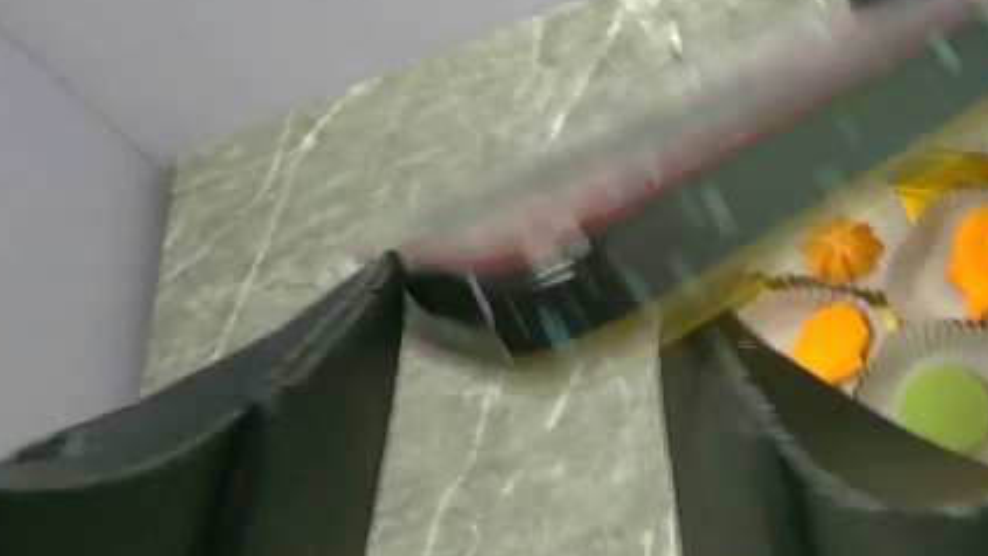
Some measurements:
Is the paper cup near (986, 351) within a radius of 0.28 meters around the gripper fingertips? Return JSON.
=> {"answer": false}
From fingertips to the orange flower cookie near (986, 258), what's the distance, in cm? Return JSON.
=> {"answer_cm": 39.8}
